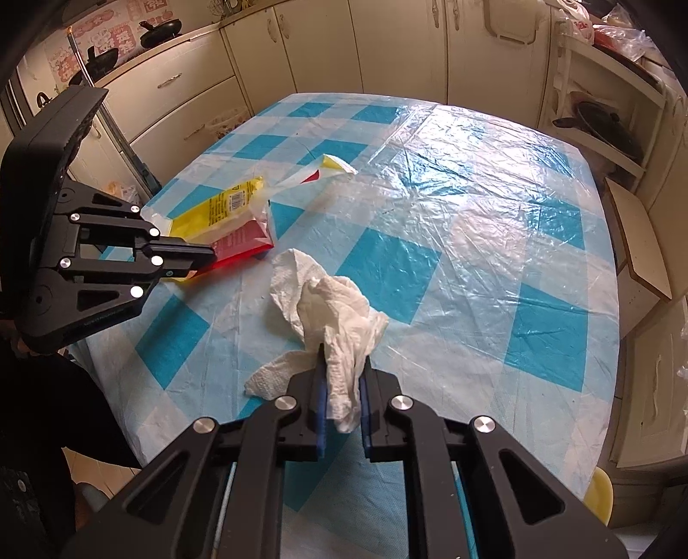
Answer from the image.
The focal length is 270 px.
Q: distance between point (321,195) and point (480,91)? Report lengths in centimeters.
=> 92.6
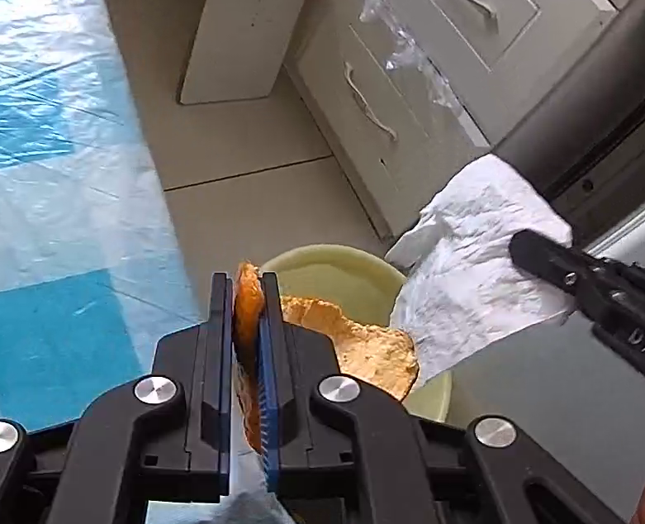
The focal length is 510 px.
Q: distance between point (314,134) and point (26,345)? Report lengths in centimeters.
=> 75.1
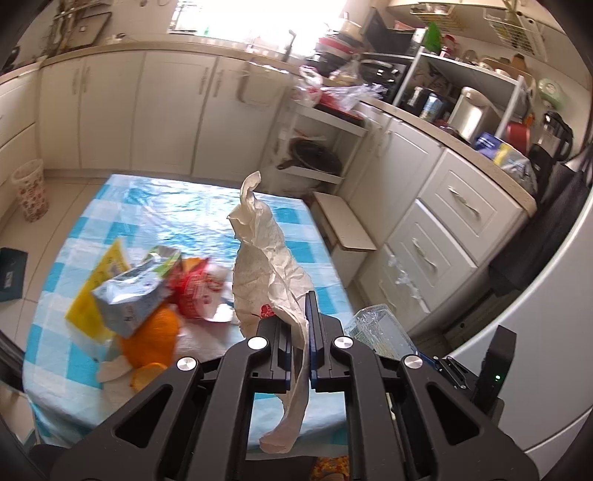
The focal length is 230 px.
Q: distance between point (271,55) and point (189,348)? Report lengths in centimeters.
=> 168.2
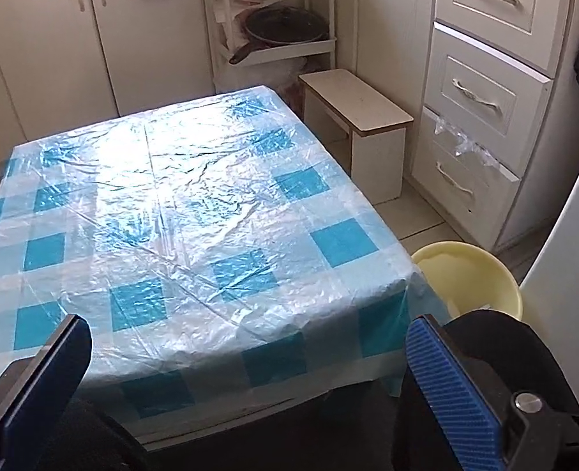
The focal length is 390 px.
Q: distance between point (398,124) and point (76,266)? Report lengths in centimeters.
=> 80.0
